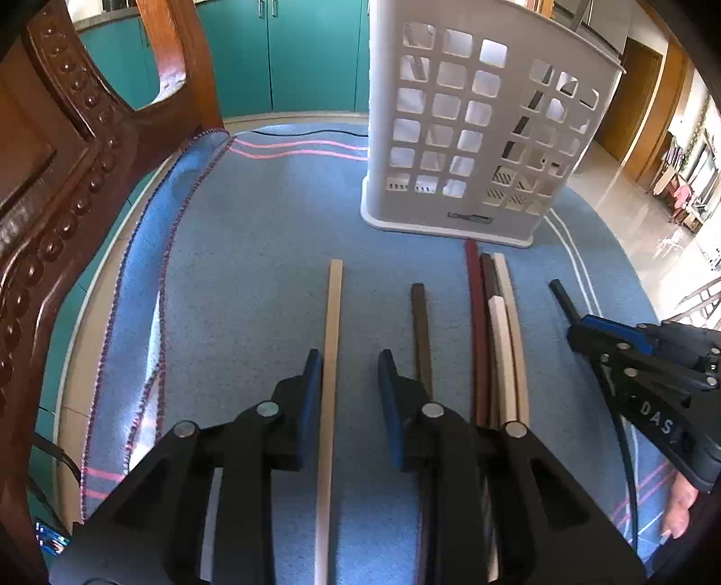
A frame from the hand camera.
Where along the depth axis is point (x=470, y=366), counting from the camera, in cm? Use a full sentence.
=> Relative to the camera, point (x=470, y=366) sits at a depth of 12.9cm.
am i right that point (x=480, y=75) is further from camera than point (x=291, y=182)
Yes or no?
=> No
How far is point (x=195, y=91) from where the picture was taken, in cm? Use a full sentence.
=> The distance from the camera to point (x=195, y=91) is 13.1cm.
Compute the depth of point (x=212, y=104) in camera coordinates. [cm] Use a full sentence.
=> Point (x=212, y=104) sits 15.5cm from the camera.
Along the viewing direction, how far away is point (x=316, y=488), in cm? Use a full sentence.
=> Looking through the camera, point (x=316, y=488) is about 9.2cm away.
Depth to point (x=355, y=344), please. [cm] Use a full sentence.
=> The camera sees point (x=355, y=344) at a depth of 13.1cm.
